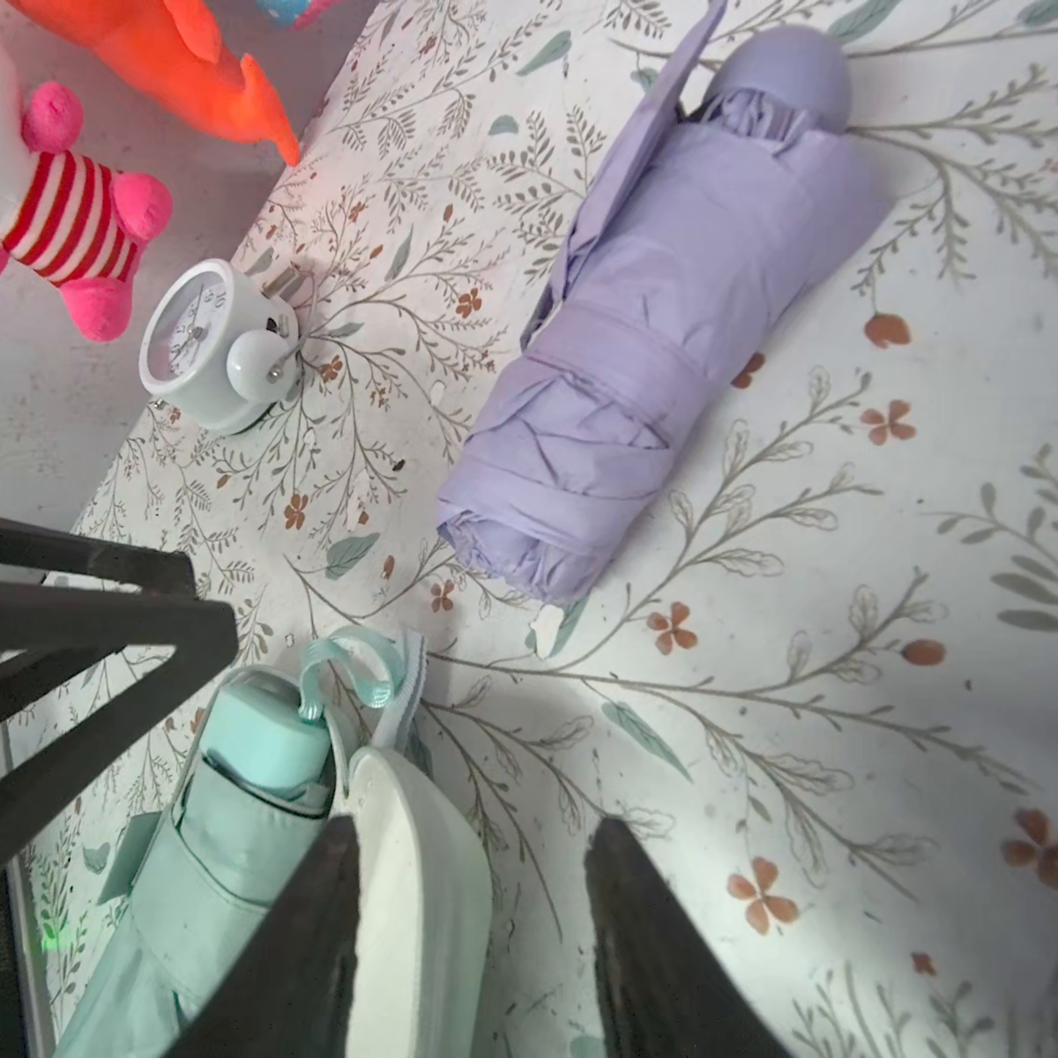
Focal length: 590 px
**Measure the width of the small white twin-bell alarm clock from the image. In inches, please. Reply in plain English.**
The width across the small white twin-bell alarm clock works out to 2.9 inches.

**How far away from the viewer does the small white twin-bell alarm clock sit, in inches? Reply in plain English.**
The small white twin-bell alarm clock has a depth from the camera of 12.2 inches.

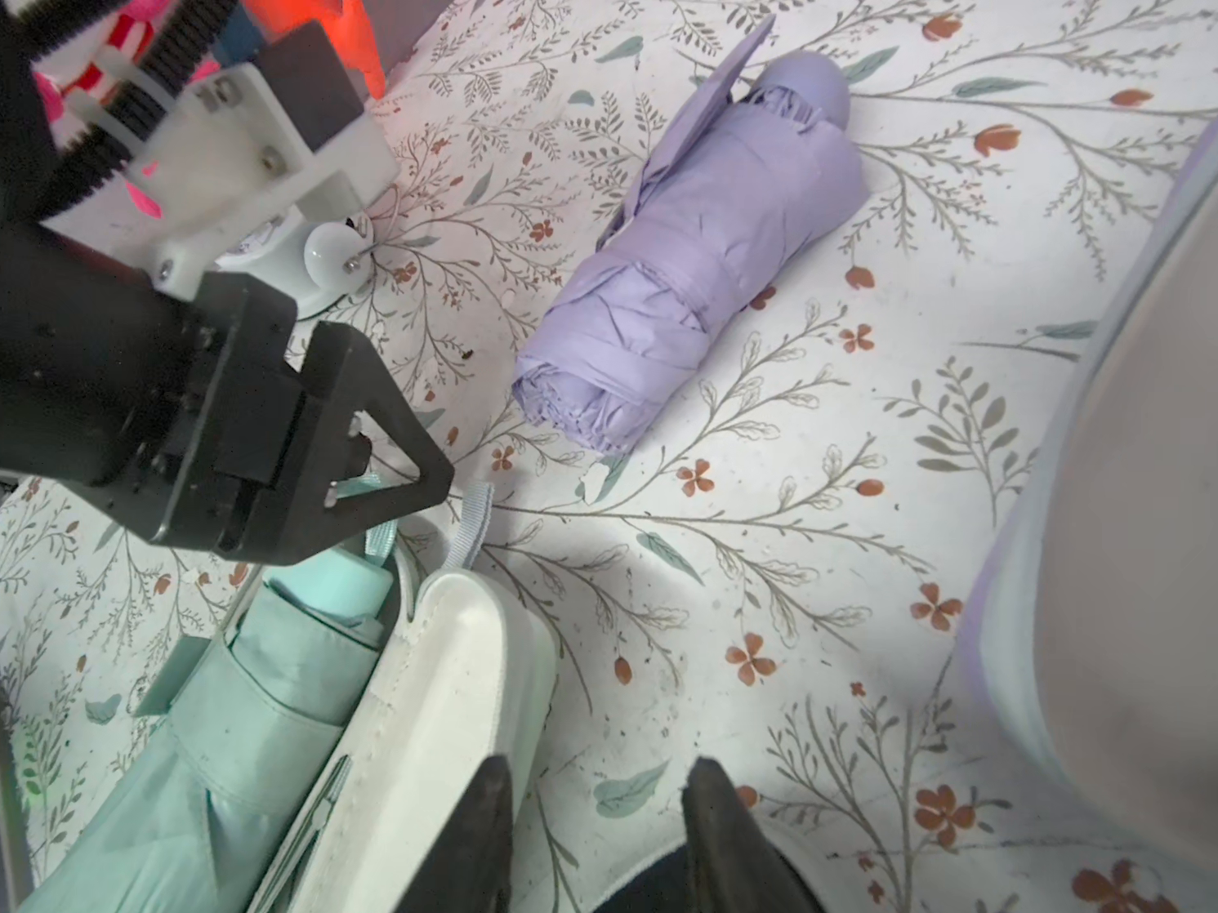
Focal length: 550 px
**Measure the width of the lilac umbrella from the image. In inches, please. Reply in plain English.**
The width across the lilac umbrella works out to 2.5 inches.

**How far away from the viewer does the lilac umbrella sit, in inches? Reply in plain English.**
The lilac umbrella has a depth from the camera of 7.7 inches.

